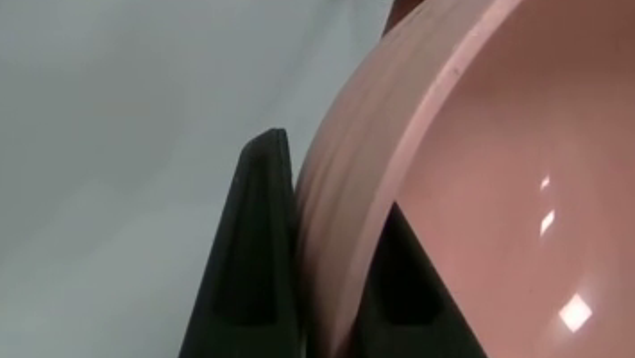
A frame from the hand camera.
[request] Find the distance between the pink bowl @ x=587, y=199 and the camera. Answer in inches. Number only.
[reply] 6.6
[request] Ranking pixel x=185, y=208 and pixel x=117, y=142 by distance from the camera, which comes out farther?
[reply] pixel x=185, y=208
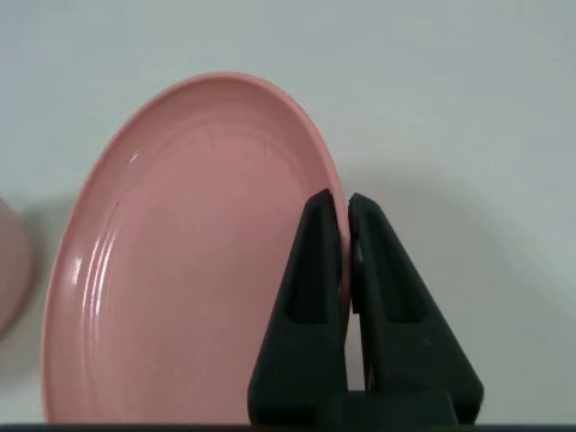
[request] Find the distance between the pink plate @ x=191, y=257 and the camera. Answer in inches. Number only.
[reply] 6.5
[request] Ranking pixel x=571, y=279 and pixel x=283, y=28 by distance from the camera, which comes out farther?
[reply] pixel x=283, y=28
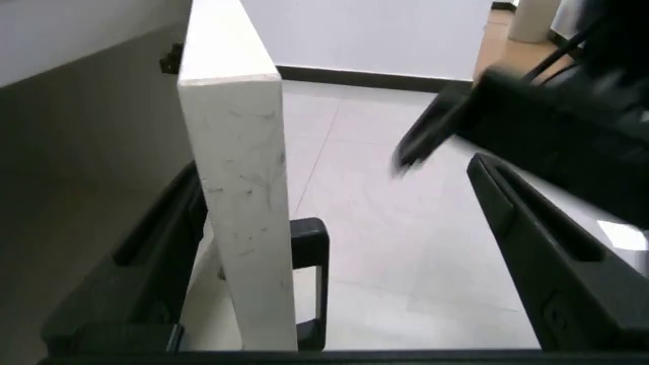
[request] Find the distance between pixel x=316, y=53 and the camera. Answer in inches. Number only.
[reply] 48.1
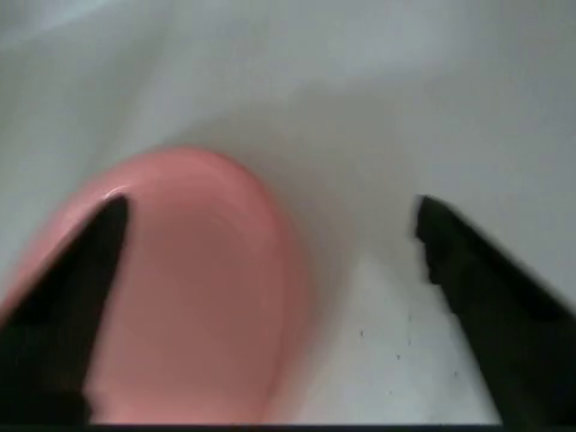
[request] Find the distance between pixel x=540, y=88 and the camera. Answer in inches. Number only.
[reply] 6.4
